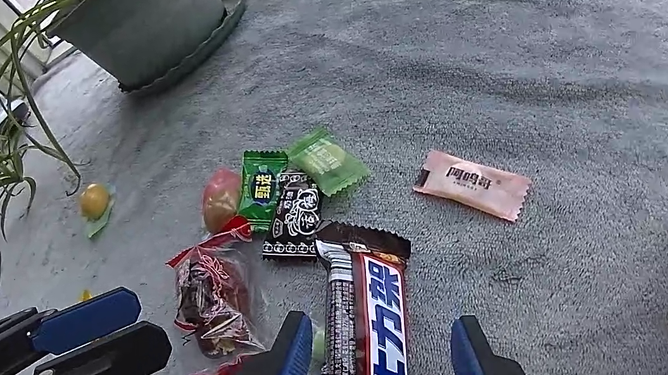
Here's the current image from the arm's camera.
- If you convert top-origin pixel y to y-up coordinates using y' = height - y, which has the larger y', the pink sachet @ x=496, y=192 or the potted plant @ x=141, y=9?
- The potted plant
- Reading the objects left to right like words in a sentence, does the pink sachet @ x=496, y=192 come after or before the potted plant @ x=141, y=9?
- After
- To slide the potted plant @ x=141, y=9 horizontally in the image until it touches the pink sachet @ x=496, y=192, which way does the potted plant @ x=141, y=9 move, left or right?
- Right
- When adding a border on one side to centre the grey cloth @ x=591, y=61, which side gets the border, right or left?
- Right
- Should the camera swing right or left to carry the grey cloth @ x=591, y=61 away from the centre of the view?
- Left
